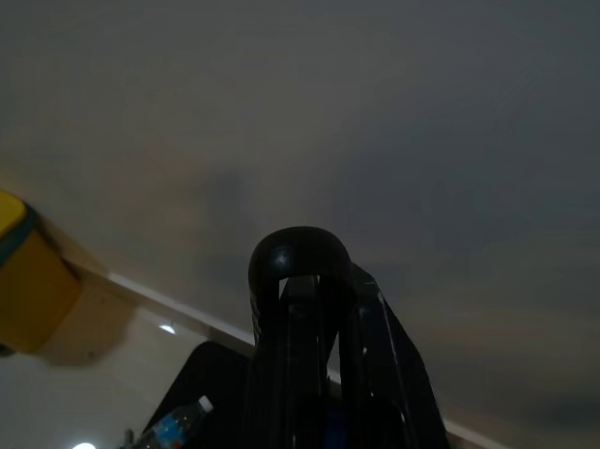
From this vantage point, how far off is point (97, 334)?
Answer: 81.0cm from the camera.
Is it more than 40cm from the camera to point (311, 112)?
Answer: no
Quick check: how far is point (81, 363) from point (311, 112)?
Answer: Somewhere around 76.1cm.
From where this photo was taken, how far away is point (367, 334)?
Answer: Roughly 7.3cm from the viewpoint.
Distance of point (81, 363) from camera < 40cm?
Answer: no
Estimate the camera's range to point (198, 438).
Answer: Depth: 65.9cm.
